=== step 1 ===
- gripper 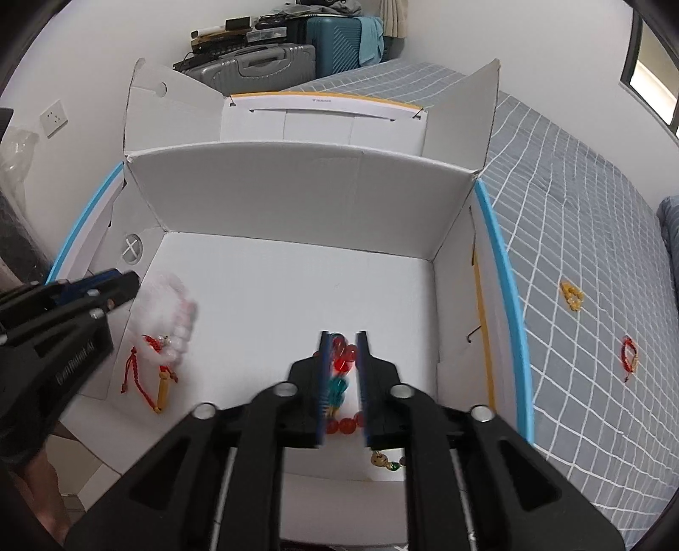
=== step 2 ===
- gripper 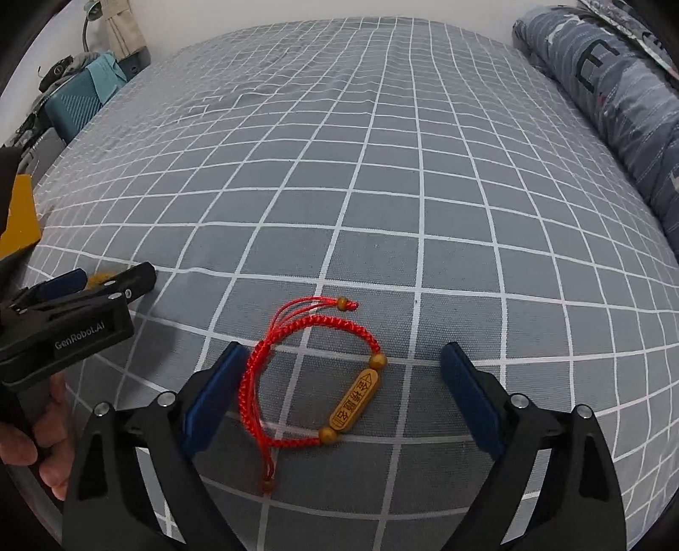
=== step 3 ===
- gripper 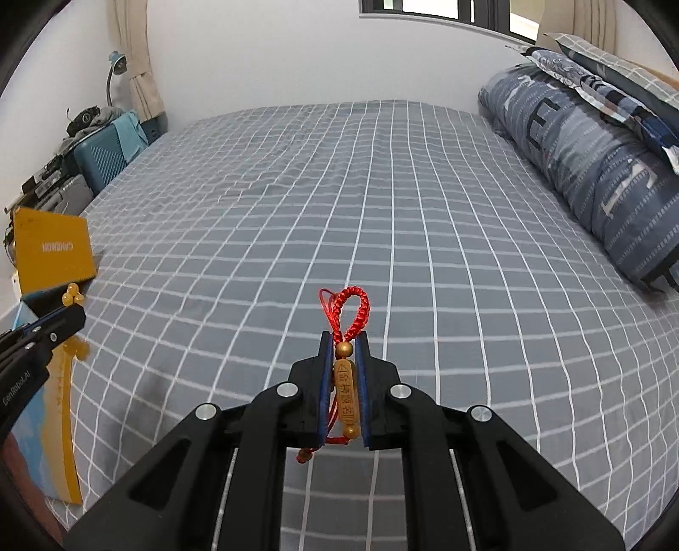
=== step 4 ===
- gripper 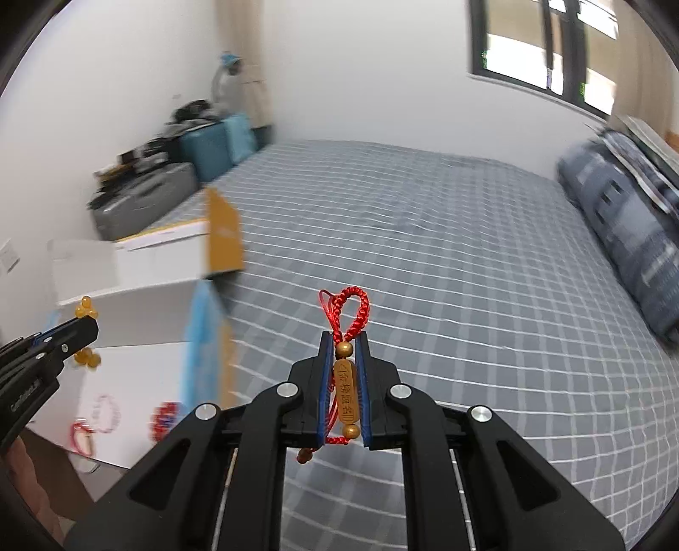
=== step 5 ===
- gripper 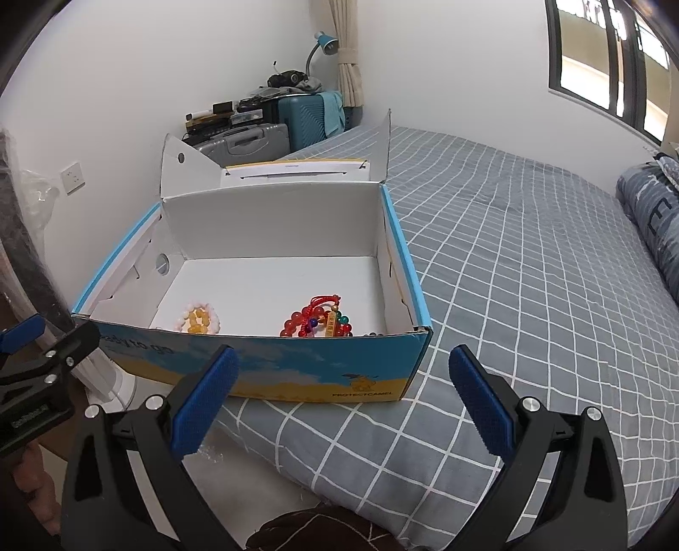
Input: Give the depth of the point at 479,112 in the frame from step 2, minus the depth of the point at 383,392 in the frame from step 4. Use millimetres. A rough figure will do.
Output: 189 millimeters
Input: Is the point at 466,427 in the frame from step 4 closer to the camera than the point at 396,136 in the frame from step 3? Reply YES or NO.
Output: YES
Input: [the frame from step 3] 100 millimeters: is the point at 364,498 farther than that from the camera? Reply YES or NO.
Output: YES
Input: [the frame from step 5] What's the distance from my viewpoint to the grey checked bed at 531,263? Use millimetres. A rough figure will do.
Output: 403 millimeters
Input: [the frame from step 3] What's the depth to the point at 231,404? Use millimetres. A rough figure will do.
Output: 194 millimeters
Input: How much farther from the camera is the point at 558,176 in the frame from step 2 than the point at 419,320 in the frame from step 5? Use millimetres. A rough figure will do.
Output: 34 millimeters
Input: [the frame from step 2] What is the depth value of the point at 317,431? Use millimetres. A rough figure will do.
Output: 94 millimeters
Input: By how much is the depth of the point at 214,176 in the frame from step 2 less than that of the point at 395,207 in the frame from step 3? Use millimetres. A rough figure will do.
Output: 234 millimeters
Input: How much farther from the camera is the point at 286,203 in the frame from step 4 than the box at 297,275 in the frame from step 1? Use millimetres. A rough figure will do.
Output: 501 millimeters
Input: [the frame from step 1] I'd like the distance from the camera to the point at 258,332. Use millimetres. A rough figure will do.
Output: 222 millimeters
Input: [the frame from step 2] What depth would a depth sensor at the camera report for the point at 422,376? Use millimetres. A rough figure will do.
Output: 107 millimeters
